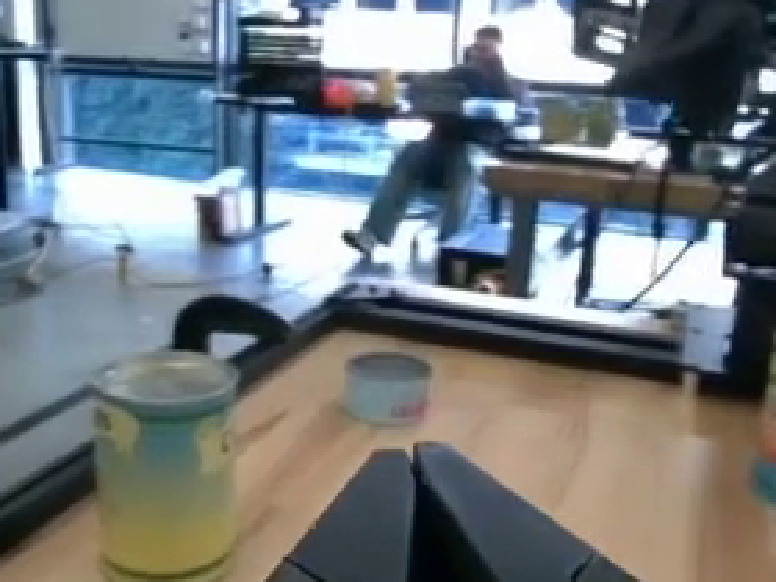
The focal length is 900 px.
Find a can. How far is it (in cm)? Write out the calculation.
Position in the image: (164, 392)
Edges: (98, 473), (231, 473)
Span in pixels = 231 - 98 = 133 px
Actual span ≈ 6.2 cm
Depth = focal length · actual span / span in pixels = 900 · 6.2 / 133 = 42.0 cm
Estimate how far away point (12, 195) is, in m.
4.984
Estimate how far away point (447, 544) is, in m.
0.085
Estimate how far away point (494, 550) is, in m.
0.077
